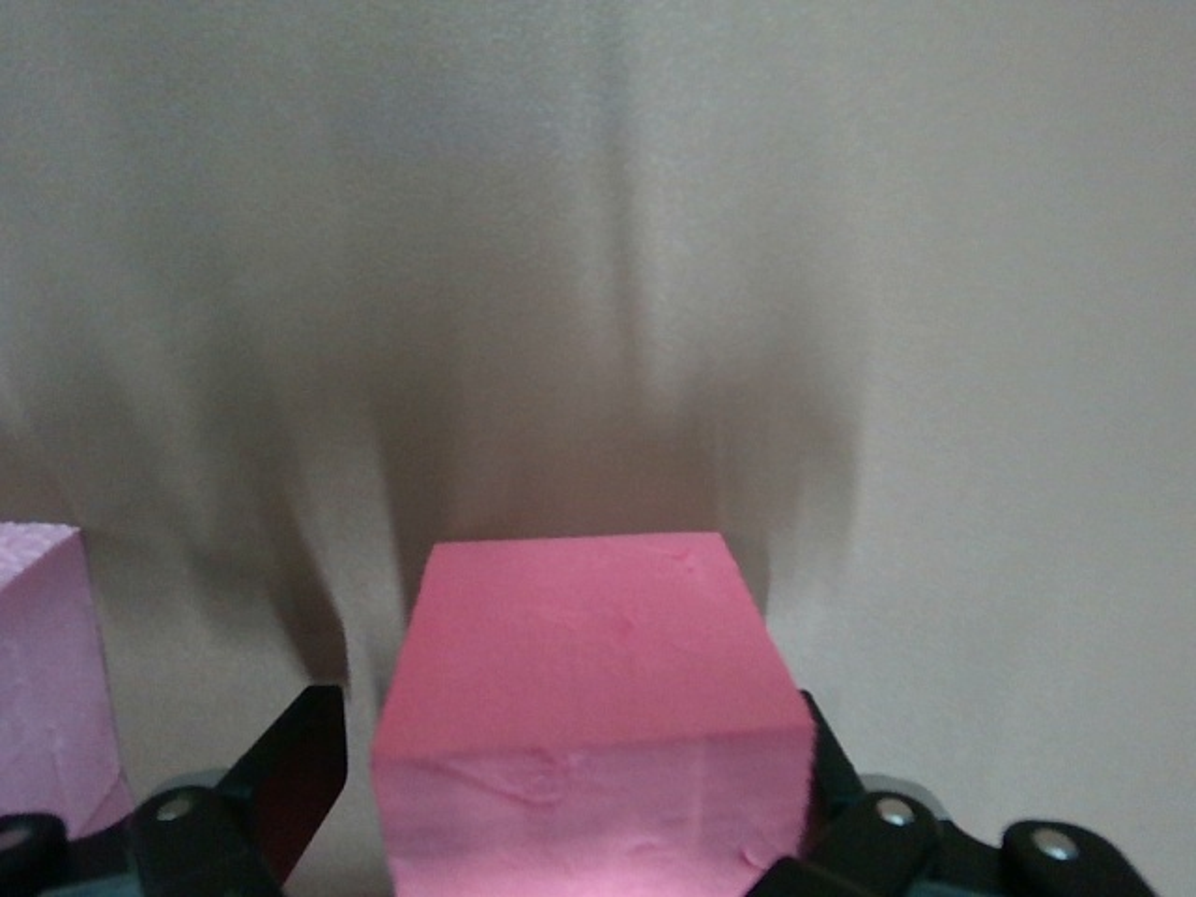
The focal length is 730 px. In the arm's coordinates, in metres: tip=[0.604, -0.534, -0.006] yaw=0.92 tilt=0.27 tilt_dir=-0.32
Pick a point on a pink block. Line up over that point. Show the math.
Pink block: pixel (49, 654)
Going straight down, the gripper lands at: (558, 729)
Offset right in the picture ~ -0.093 m
Offset up in the picture ~ 0.037 m
Picture right, in the arm's axes = (cos(yaw), sin(yaw)) = (cos(0.92), sin(0.92)) = (0.606, 0.796)
Picture up, in the arm's axes = (-sin(yaw), cos(yaw)) = (-0.796, 0.606)
Move = offset right * picture right + offset up * picture up = -0.093 * (0.606, 0.796) + 0.037 * (-0.796, 0.606) = (-0.086, -0.052) m
Target = tip + move = (0.604, -0.534) + (-0.086, -0.052) = (0.518, -0.586) m
Length of the move = sqrt((-0.086)**2 + (-0.052)**2) = 0.100 m
Lined up before moving (within 0.02 m)? 0.100 >= 0.02, so no
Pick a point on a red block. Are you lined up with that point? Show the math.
Red block: pixel (580, 683)
Going straight down, the gripper lands at: (558, 729)
Offset right in the picture ~ 0.003 m
Offset up in the picture ~ 0.047 m
Picture right, in the arm's axes = (cos(yaw), sin(yaw)) = (cos(0.92), sin(0.92)) = (0.606, 0.796)
Picture up, in the arm's axes = (-sin(yaw), cos(yaw)) = (-0.796, 0.606)
Move = offset right * picture right + offset up * picture up = 0.003 * (0.606, 0.796) + 0.047 * (-0.796, 0.606) = (-0.036, 0.031) m
Target = tip + move = (0.604, -0.534) + (-0.036, 0.031) = (0.568, -0.503) m
Length of the move = sqrt((-0.036)**2 + 0.031**2) = 0.048 m
Lined up (within 0.02 m)? 0.048 >= 0.02, so no
